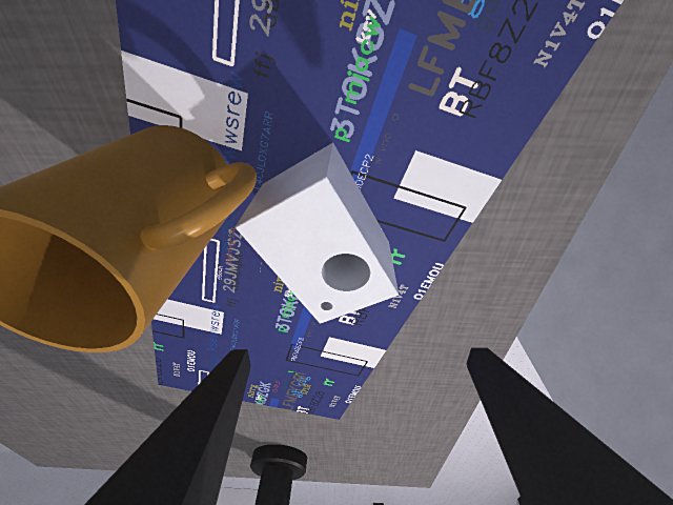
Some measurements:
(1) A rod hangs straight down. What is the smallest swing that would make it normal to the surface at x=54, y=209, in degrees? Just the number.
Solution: 90
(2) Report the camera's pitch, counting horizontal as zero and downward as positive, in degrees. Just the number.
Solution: 54
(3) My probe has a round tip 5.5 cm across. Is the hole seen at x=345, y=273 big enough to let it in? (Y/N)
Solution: N.
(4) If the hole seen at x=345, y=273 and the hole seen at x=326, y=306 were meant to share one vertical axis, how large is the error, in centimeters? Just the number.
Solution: 3.0
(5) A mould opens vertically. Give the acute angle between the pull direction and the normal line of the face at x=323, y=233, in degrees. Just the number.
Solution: 0
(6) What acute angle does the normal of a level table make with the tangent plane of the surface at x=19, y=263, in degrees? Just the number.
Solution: 0
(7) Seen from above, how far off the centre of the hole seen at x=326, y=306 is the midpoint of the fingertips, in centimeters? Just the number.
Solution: 3.9
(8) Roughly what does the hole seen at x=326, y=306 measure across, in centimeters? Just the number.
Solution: 0.8
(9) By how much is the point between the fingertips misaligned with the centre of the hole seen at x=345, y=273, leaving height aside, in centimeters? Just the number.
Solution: 1.0
